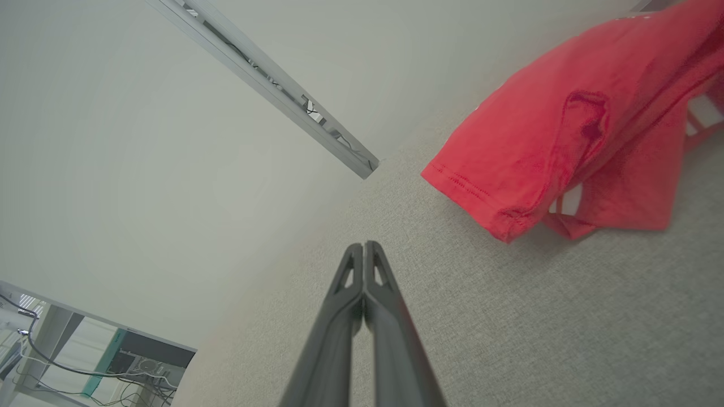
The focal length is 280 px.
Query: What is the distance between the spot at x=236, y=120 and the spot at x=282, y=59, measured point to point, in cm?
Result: 14.5
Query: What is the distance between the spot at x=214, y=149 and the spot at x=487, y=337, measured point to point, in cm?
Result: 56.6
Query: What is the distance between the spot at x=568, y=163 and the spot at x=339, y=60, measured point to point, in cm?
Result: 47.6
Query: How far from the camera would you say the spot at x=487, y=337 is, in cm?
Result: 18.1
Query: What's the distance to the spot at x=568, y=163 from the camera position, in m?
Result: 0.137
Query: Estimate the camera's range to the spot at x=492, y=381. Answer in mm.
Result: 166
